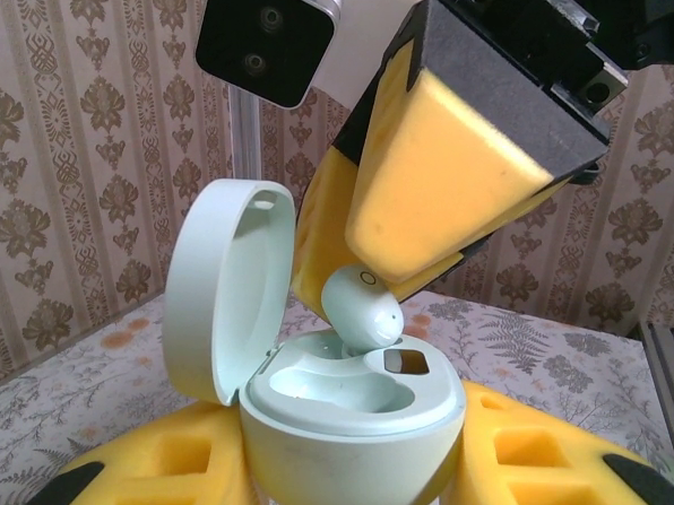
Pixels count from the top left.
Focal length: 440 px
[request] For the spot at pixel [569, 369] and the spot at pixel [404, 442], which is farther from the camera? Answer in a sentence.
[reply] Of the spot at pixel [569, 369] and the spot at pixel [404, 442], the more remote from the camera is the spot at pixel [569, 369].
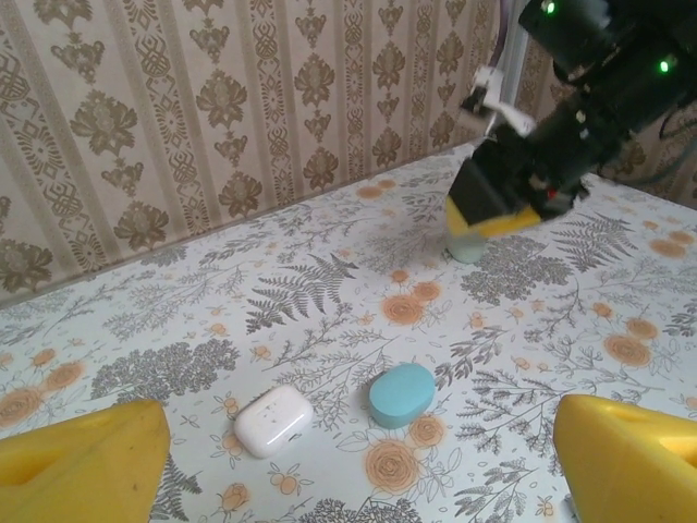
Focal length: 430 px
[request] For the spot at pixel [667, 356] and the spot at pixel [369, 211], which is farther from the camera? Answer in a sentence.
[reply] Of the spot at pixel [667, 356] and the spot at pixel [369, 211], the more remote from the camera is the spot at pixel [369, 211].
